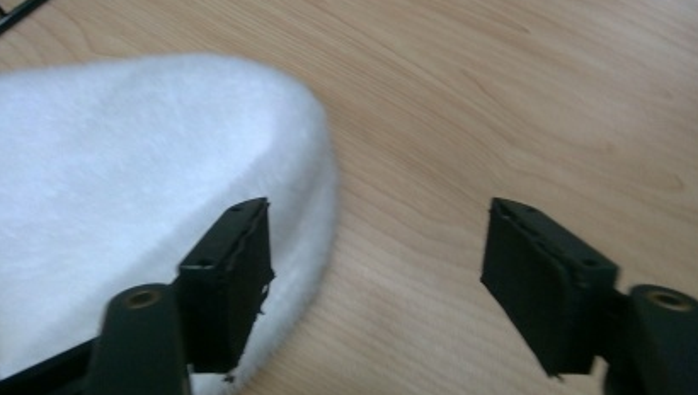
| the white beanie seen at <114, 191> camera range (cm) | 15.5 |
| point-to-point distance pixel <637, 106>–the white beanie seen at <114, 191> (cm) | 29.2 |
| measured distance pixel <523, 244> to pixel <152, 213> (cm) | 14.0 |
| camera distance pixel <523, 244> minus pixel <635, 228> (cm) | -11.6 |
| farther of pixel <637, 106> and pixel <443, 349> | pixel <637, 106> |
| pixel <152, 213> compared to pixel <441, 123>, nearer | pixel <152, 213> |
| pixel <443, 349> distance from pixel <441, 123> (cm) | 12.0 |
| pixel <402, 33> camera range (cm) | 23.3 |
